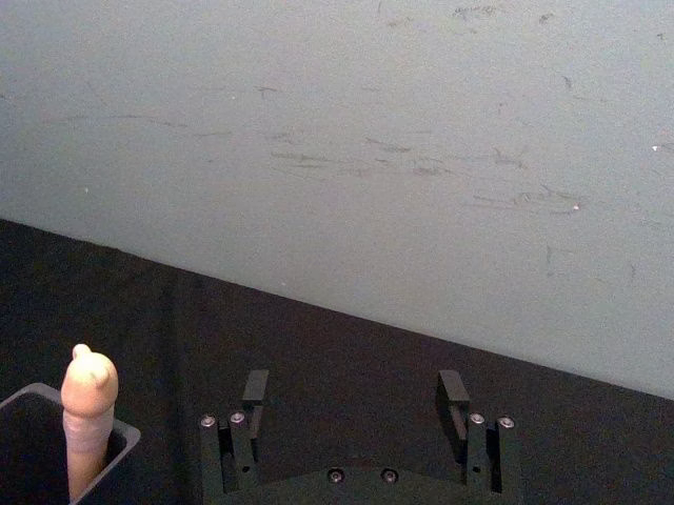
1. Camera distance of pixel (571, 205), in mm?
327 mm
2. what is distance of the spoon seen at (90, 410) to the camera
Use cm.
14.0 cm
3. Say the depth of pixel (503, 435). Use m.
0.129 m
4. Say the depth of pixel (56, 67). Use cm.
46.9 cm
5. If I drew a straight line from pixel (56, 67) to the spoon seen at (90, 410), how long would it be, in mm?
483 mm
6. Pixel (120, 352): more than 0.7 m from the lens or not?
no
